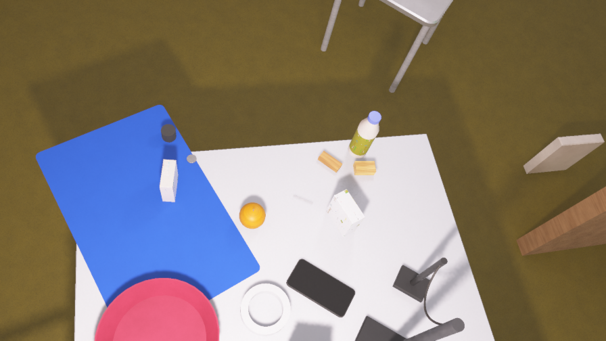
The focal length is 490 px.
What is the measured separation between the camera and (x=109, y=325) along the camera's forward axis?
0.985m

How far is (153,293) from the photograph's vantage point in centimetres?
103.9

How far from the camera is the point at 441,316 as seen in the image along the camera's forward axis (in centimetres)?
113.1

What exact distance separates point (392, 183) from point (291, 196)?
0.270 metres

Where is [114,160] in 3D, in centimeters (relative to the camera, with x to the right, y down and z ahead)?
(-45.2, -2.5, 117.4)

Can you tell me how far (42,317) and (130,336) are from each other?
2.646 feet

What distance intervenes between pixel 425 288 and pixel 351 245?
7.74 inches

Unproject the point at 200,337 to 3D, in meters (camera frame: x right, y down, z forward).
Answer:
(-0.214, 0.348, 1.021)

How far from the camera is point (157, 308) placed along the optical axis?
1.034 metres

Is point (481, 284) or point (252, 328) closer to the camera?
point (252, 328)

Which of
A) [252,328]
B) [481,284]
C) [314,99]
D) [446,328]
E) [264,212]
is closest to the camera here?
[446,328]

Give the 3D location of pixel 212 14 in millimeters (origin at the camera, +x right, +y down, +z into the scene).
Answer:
(-431, -739, 2319)

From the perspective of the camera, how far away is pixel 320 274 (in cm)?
112.1

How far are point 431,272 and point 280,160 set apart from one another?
462mm

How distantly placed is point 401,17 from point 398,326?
6.018ft

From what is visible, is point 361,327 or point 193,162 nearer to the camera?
point 361,327

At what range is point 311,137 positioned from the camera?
2097mm

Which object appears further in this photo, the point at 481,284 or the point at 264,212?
the point at 481,284

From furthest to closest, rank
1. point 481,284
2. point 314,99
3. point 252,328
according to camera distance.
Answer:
1. point 314,99
2. point 481,284
3. point 252,328

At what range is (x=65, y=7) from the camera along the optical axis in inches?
86.51

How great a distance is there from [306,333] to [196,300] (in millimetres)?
248

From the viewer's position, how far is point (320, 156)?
1257 mm

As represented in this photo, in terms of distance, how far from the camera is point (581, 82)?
8.255 feet
